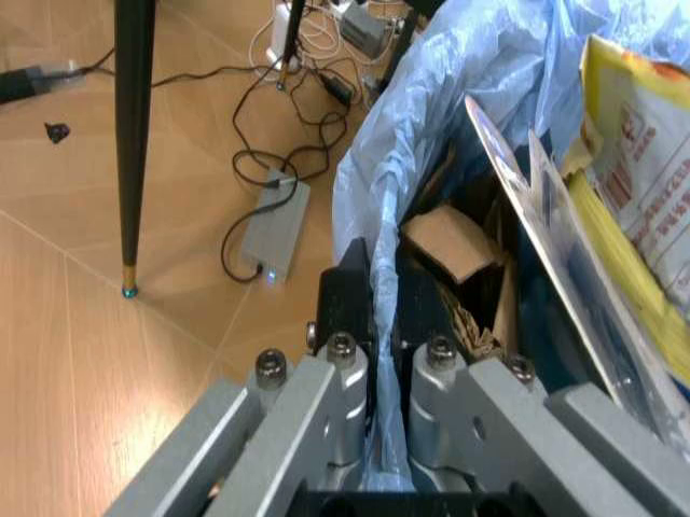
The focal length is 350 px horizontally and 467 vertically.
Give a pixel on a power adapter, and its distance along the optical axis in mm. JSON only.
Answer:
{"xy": [275, 231], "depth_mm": 978}

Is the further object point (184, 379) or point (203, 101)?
point (203, 101)

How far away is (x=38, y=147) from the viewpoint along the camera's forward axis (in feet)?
2.94

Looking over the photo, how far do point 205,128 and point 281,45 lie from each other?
41.3cm

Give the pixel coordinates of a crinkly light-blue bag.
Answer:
(431,96)

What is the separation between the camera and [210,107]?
1135 mm

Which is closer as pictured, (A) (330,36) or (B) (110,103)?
(B) (110,103)

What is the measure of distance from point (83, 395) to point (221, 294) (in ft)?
1.05

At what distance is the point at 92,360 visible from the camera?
29.05 inches

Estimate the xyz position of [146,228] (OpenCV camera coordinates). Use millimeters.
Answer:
(-506, -60, 897)

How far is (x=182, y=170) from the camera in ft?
3.29

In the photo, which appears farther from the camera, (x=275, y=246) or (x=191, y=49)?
(x=191, y=49)

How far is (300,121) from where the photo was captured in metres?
1.24

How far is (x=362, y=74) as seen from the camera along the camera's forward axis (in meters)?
1.46

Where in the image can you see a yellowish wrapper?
[636, 139]

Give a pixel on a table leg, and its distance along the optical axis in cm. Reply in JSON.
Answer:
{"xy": [133, 139], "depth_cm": 53.8}

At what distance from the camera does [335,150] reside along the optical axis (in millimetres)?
1237

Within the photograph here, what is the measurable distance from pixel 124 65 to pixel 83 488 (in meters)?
0.58

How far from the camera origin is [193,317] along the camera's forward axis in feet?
2.77

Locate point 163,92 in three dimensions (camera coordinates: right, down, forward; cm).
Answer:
(-56.8, -39.8, 110.2)

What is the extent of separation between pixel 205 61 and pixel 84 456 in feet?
3.18
